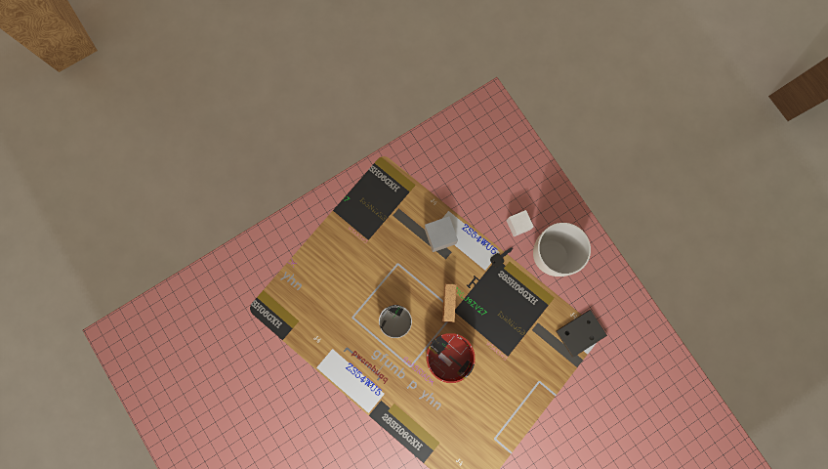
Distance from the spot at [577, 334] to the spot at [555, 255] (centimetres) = 15
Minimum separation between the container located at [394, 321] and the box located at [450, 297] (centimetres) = 6
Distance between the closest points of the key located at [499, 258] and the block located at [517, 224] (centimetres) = 2
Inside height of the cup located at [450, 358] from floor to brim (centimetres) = 6
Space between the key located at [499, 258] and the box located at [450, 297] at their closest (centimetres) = 8
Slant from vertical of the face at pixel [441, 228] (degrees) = 90
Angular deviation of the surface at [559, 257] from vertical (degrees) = 90
